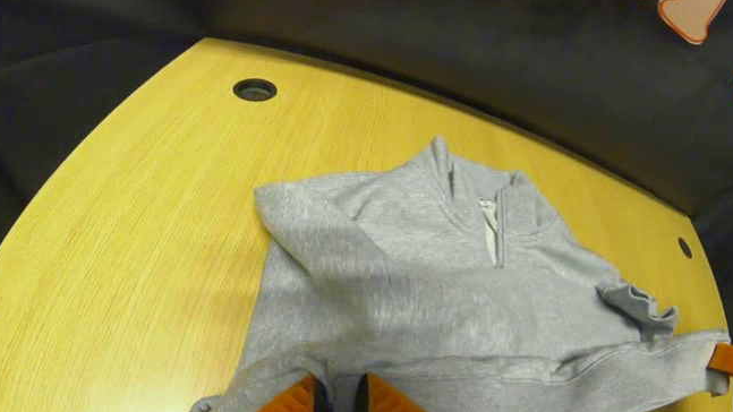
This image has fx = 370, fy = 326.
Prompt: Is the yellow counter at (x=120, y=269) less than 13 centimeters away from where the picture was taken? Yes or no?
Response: no

